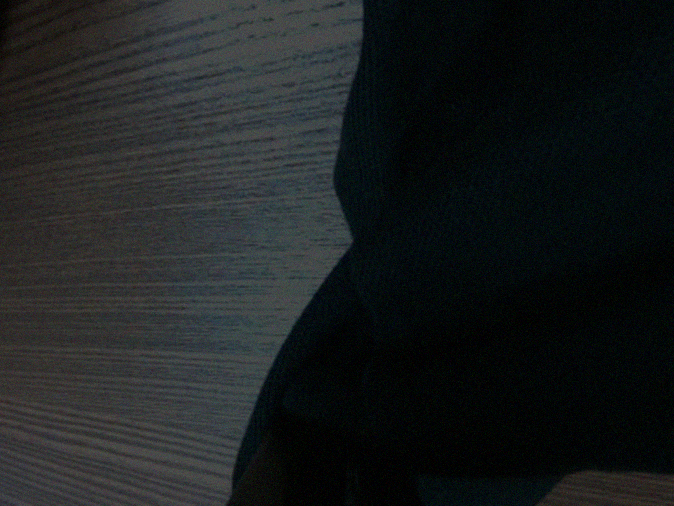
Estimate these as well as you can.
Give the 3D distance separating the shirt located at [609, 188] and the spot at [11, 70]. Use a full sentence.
The direct distance between the shirt located at [609, 188] and the spot at [11, 70] works out to 14.3 centimetres.
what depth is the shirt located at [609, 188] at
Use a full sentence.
Looking through the camera, the shirt located at [609, 188] is about 8.8 centimetres away.
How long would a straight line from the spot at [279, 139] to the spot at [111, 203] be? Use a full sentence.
A string stretched from the spot at [279, 139] to the spot at [111, 203] would measure 5.9 centimetres.
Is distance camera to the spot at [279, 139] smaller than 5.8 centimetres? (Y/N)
N
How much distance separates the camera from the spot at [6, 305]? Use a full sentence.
The image puts the spot at [6, 305] at a depth of 20.2 centimetres.
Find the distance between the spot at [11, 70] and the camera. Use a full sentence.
In this image, the depth of the spot at [11, 70] is roughly 14.2 centimetres.
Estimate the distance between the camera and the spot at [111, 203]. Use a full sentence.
From the lens, the spot at [111, 203] is about 15.4 centimetres away.
